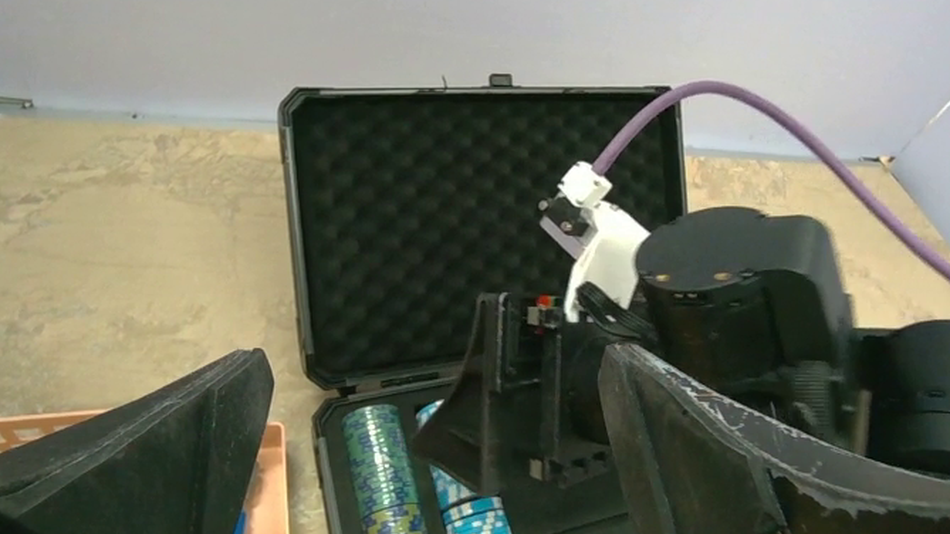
For the fingers to line up with the lid, the hand should shift 2.6 cm to the left.
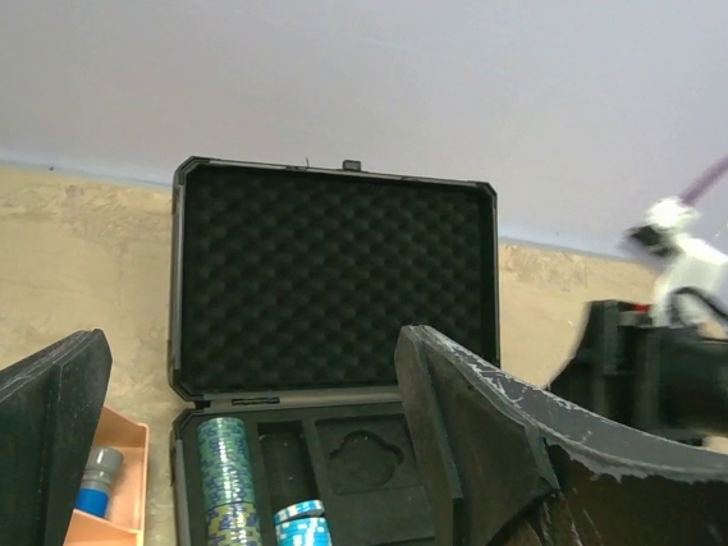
For the fingers to line up with the lid, the hand should shift 5.2 cm to the right.
